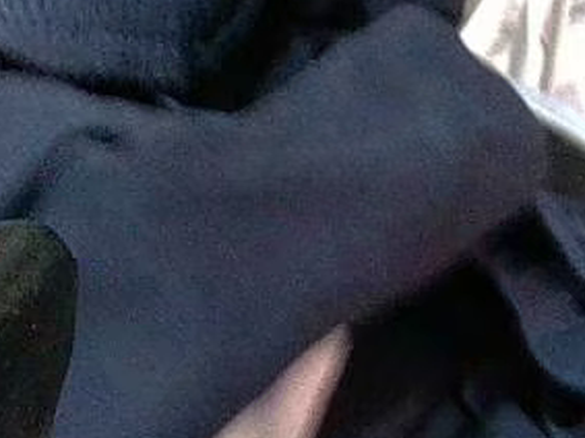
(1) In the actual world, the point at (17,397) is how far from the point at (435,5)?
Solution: Approximately 8.9 inches.
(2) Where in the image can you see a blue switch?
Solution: I can't tell, because I don't see any blue switch.
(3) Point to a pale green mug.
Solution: I can't spot any pale green mug.
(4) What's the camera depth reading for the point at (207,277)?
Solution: It's roughly 5.8 inches from the lens.
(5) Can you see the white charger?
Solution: no
